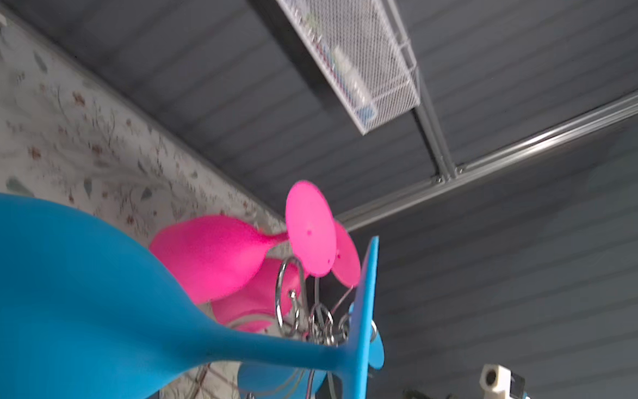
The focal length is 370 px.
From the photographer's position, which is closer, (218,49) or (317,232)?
(317,232)

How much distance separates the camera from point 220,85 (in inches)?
27.99

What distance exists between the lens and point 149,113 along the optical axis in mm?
750

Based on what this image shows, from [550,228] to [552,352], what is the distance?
0.844 ft

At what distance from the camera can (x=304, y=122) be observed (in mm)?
792

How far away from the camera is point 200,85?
0.708 m

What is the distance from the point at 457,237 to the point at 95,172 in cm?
76.2

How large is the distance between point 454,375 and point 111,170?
757mm

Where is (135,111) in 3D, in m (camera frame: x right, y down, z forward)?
(-0.318, -0.139, 0.694)

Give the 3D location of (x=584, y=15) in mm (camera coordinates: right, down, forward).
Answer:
(463, -294, 644)

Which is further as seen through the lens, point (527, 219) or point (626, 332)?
point (527, 219)

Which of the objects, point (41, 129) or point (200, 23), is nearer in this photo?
point (41, 129)

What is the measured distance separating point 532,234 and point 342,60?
578 millimetres

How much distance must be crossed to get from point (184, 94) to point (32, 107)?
239mm

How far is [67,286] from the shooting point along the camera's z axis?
109 millimetres

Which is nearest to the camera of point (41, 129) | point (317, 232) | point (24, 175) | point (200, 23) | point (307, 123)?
point (317, 232)

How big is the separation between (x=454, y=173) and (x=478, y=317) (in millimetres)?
344

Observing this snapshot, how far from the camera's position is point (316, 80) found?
71.6cm

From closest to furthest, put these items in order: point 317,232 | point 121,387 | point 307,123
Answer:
1. point 121,387
2. point 317,232
3. point 307,123

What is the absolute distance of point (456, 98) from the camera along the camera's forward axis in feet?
2.529

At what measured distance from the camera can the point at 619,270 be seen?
0.684 metres

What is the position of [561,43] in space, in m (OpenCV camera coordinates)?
(0.450, -0.265, 0.685)

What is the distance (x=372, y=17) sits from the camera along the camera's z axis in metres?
0.511
